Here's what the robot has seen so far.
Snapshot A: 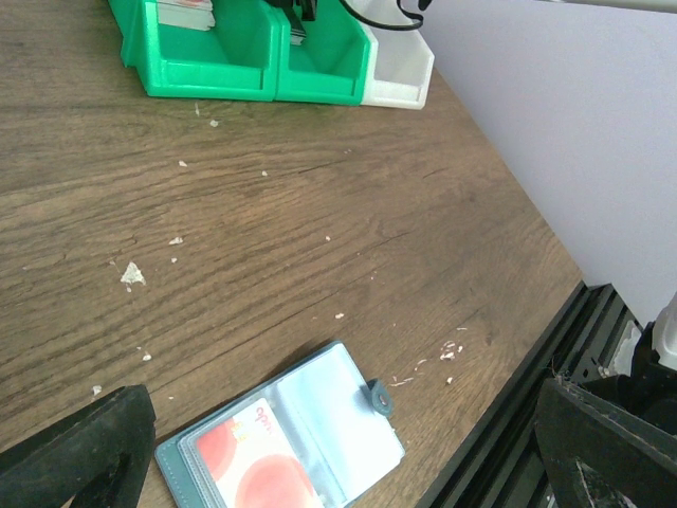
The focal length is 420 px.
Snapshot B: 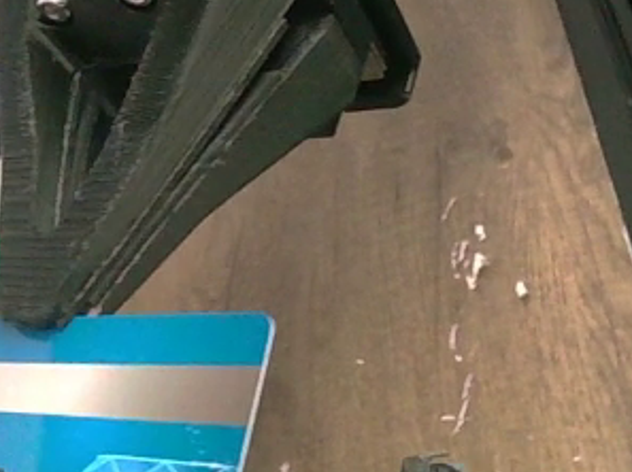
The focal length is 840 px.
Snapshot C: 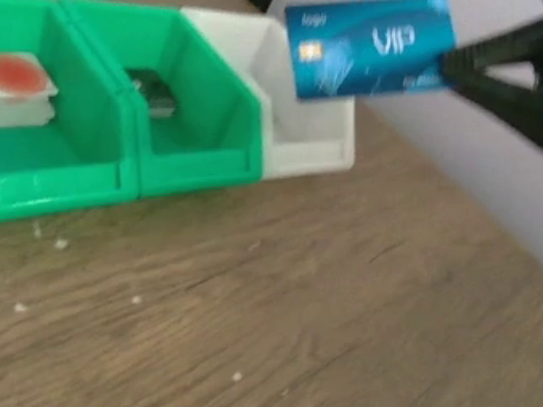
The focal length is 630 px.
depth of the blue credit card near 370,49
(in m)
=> 0.310 m
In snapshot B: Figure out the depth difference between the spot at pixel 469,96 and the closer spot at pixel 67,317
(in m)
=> 0.346 m
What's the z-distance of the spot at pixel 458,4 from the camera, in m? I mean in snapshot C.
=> 0.763 m
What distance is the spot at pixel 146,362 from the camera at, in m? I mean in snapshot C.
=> 0.395 m
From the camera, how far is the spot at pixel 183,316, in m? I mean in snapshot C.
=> 0.435 m
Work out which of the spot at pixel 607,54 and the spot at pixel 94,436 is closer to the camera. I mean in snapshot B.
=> The spot at pixel 94,436
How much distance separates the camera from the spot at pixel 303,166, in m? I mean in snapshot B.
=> 0.499 m
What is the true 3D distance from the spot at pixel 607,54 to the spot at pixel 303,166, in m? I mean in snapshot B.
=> 0.174 m
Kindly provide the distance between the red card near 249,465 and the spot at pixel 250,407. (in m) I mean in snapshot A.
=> 0.036 m
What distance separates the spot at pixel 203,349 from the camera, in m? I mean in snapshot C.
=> 0.421 m
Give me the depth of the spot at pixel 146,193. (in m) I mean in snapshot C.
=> 0.467 m
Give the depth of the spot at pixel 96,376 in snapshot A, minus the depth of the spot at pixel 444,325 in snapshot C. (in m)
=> -0.302 m
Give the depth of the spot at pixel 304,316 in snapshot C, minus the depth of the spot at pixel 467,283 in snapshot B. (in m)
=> 0.089 m
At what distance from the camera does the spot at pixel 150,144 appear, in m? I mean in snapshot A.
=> 0.341 m
